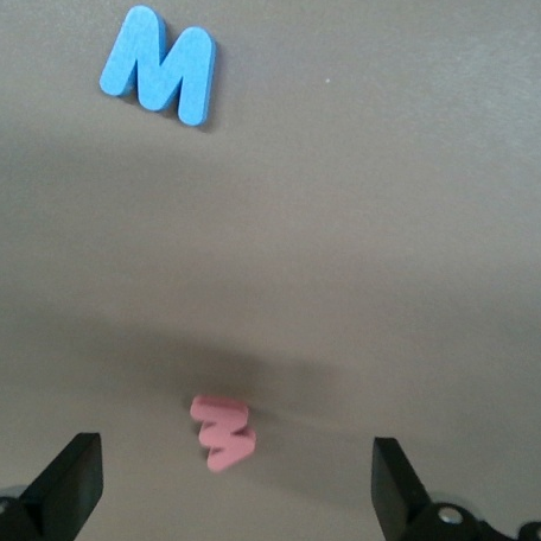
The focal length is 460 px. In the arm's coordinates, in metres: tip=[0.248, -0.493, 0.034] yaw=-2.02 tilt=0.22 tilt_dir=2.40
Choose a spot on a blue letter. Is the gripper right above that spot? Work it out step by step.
Blue letter: pixel (138, 53)
Going straight down, the gripper lands at: (250, 394)
Gap right in the picture ~ -0.034 m
Gap up in the picture ~ 0.138 m
Picture right, in the arm's axes = (cos(yaw), sin(yaw)) = (cos(-2.02), sin(-2.02)) = (-0.434, -0.901)
Picture up, in the arm's axes = (-sin(yaw), cos(yaw)) = (0.901, -0.434)
Move = gap right * picture right + gap up * picture up = -0.034 * (-0.434, -0.901) + 0.138 * (0.901, -0.434) = (0.139, -0.029) m
Target = tip + move = (0.248, -0.493) + (0.139, -0.029) = (0.387, -0.522) m
Length of the move = sqrt(0.139**2 + (-0.029)**2) = 0.142 m
Lined up (within 0.02 m)? 0.142 >= 0.02, so no
